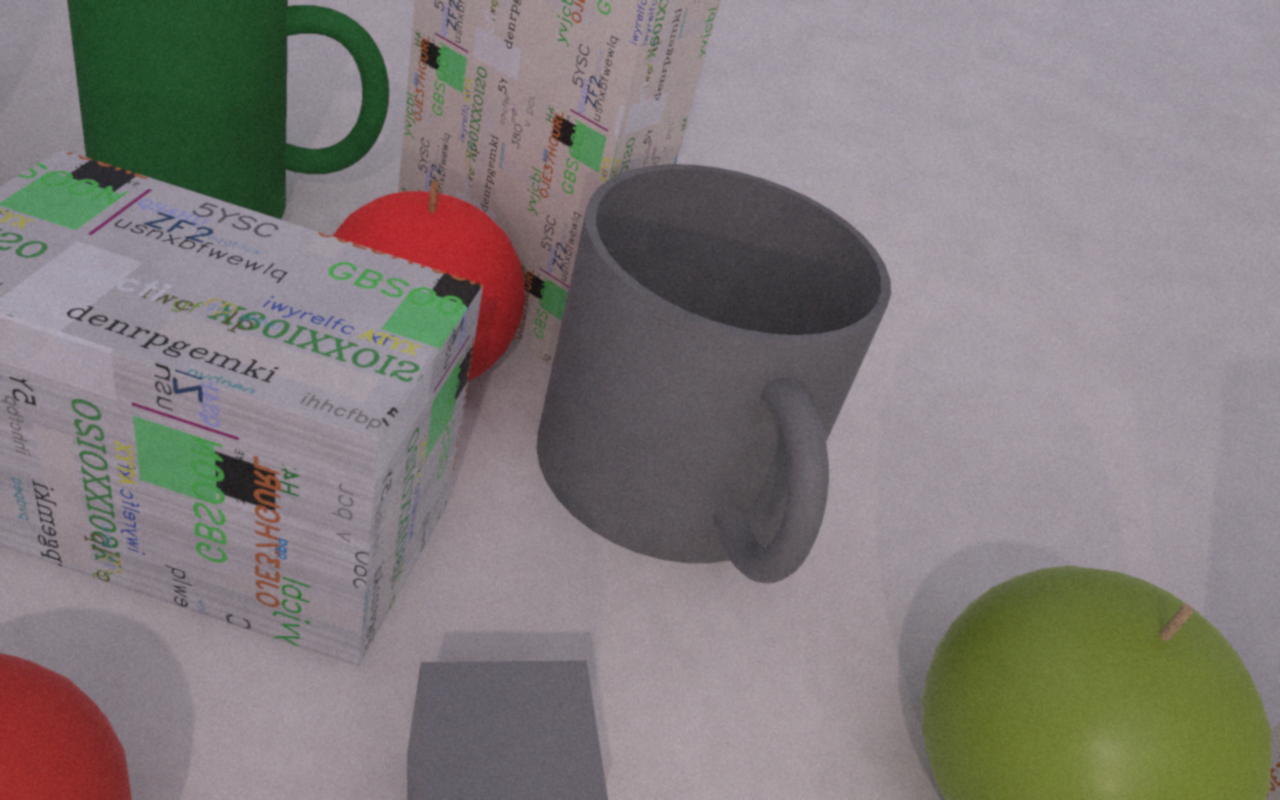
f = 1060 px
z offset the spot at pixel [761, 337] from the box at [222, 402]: 46 mm
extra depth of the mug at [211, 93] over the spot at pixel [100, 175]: 84 mm
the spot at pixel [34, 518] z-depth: 266 mm
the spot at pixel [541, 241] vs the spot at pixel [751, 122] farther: The spot at pixel [751, 122]
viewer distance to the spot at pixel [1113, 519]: 390 mm
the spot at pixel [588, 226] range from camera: 295 mm
